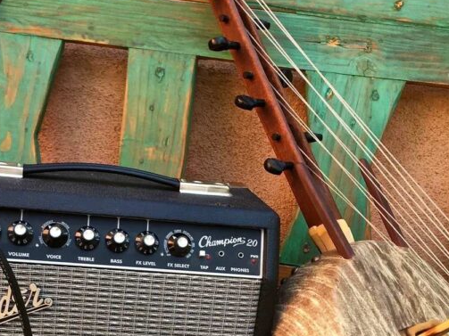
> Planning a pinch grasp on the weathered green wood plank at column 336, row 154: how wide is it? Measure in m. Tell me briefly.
0.085 m or so.
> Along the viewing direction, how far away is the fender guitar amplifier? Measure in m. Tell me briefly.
It's roughly 1.116 m from the lens.
